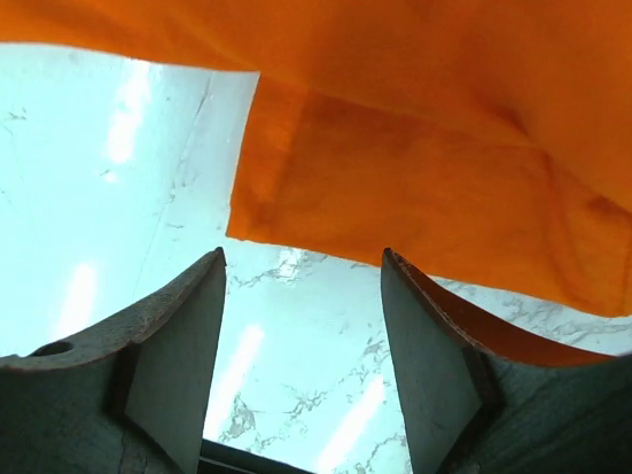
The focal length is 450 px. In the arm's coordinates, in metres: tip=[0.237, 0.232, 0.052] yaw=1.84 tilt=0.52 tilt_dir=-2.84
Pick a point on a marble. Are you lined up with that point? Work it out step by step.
Marble: pixel (88, 163)
Where the gripper would land: (304, 220)
Gap right in the image ≈ -0.086 m
Gap up in the image ≈ 0.024 m
Image right, in the arm's axes = (cos(yaw), sin(yaw)) = (cos(1.84), sin(1.84)) = (-0.266, 0.964)
Image up, in the arm's axes = (-sin(yaw), cos(yaw)) = (-0.964, -0.266)
Move = gap right · image right + gap up · image up = -0.086 · (-0.266, 0.964) + 0.024 · (-0.964, -0.266) = (0.000, -0.089) m
New position = tip + move = (0.237, 0.232) + (0.000, -0.089) = (0.237, 0.143) m
Length of the move = √(0.000² + (-0.089)²) = 0.089 m
Lined up (within 0.02 m)? 0.089 ≥ 0.02, so no
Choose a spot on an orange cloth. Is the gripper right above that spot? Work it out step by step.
Orange cloth: pixel (463, 111)
Where the gripper would land: (304, 220)
Gap right in the image ≈ 0.057 m
Gap up in the image ≈ 0.045 m
Image right, in the arm's axes = (cos(yaw), sin(yaw)) = (cos(1.84), sin(1.84)) = (-0.266, 0.964)
Image up, in the arm's axes = (-sin(yaw), cos(yaw)) = (-0.964, -0.266)
Move = gap right · image right + gap up · image up = 0.057 · (-0.266, 0.964) + 0.045 · (-0.964, -0.266) = (-0.059, 0.043) m
New position = tip + move = (0.237, 0.232) + (-0.059, 0.043) = (0.178, 0.275) m
Length of the move = √((-0.059)² + 0.043²) = 0.073 m
Lined up (within 0.02 m)? 0.073 ≥ 0.02, so no
